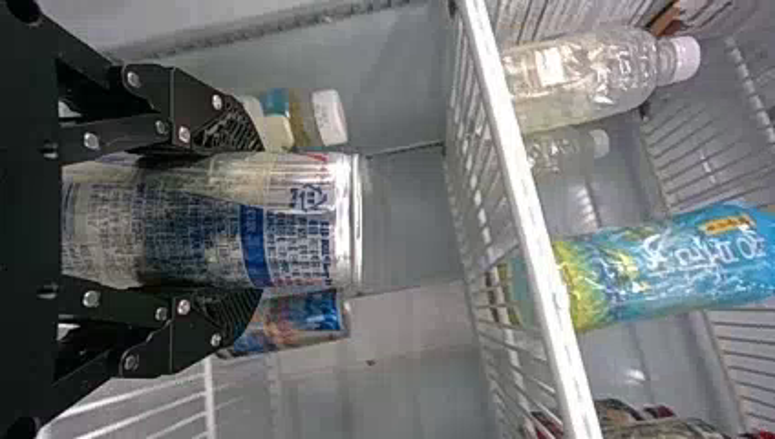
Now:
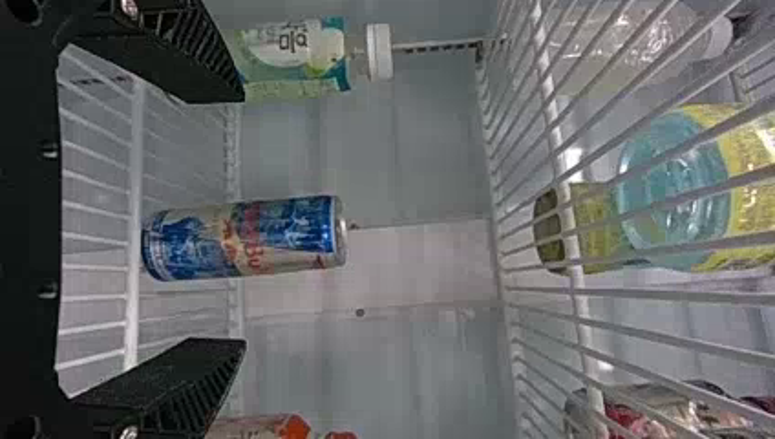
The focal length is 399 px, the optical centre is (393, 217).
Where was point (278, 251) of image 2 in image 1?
[303, 332]
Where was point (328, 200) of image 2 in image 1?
[334, 292]
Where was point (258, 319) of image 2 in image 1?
[290, 376]
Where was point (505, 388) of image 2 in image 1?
[488, 417]
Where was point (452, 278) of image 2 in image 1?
[439, 330]
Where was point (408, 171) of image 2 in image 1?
[397, 245]
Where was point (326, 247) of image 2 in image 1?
[335, 327]
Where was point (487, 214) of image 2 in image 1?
[461, 277]
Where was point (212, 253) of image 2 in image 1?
[259, 338]
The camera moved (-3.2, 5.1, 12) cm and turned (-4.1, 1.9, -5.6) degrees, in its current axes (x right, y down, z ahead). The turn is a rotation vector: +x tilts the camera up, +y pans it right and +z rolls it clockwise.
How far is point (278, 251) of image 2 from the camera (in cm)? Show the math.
Match in image 1: (303, 332)
Lens distortion: small
Without the rotation = (303, 332) rotated by (4.1, -1.9, 5.6) degrees = (281, 293)
Disparity in y = 293 - 251 = 42 px
Pixels from centre = 293 - 217 = 76 px
Depth = (focal length * move down - pixels from centre * move ahead) / disparity = (399 * 5.1 - 76 * 12) / 42 = (2034.9 - 912) / 42 = 1122.9 / 42 = 26.7 cm
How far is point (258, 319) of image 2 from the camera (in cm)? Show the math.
Match in image 1: (290, 376)
Lens distortion: small
Without the rotation = (290, 376) rotated by (4.1, -1.9, 5.6) degrees = (265, 334)
Disparity in y = 334 - 319 = 15 px
Pixels from centre = 334 - 217 = 117 px
Depth = (focal length * move down - pixels from centre * move ahead) / disparity = (399 * 5.1 - 117 * 12) / 15 = (2034.9 - 1404) / 15 = 630.9 / 15 = 42.1 cm
